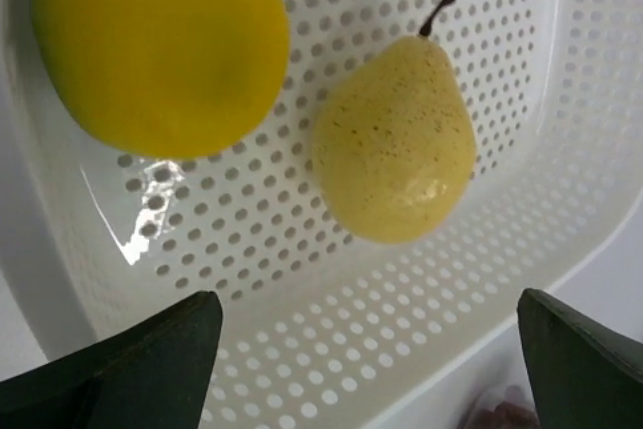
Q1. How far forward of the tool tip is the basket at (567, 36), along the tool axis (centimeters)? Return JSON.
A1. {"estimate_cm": 24.1}

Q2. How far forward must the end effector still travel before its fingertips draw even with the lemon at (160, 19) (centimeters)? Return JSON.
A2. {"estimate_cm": 5.0}

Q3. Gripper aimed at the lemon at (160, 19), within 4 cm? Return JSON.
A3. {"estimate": false}

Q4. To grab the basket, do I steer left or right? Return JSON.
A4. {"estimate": "right"}

